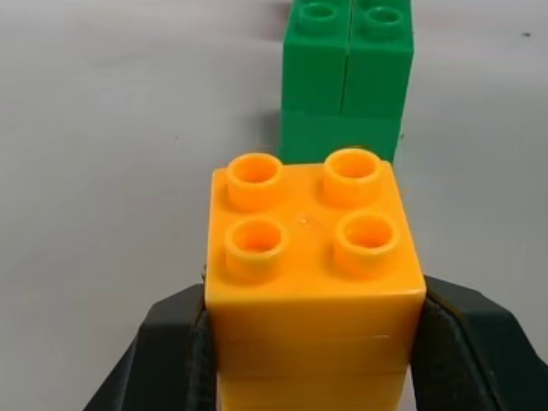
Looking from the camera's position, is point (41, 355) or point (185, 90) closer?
point (41, 355)

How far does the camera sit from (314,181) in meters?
0.103

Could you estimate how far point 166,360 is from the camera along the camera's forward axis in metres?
0.072

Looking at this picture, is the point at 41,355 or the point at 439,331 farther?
the point at 41,355

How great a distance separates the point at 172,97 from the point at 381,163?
0.386ft

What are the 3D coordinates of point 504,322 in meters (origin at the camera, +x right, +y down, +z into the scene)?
(0.029, 0.015, 0.075)

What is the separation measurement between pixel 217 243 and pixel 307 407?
3.6 cm

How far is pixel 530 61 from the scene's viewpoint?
0.220 m

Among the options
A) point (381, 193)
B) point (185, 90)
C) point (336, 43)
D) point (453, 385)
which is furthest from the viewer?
point (185, 90)

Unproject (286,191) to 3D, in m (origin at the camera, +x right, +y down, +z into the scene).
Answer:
(0.002, -0.002, 0.102)

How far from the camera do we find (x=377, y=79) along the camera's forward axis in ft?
0.501

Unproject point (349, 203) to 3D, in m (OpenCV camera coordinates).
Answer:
(0.012, 0.000, 0.097)

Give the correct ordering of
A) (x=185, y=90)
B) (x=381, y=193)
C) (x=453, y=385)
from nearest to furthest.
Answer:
(x=453, y=385), (x=381, y=193), (x=185, y=90)

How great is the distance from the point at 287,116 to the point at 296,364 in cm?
8.2

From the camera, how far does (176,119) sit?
0.193 metres

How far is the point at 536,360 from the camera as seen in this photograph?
0.224 feet

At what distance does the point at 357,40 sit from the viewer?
15.1cm

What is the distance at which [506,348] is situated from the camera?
71mm

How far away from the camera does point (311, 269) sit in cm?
8.8

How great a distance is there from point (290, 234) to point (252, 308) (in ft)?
0.048

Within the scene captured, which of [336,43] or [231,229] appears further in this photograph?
[336,43]

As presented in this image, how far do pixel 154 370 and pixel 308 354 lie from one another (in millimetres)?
31
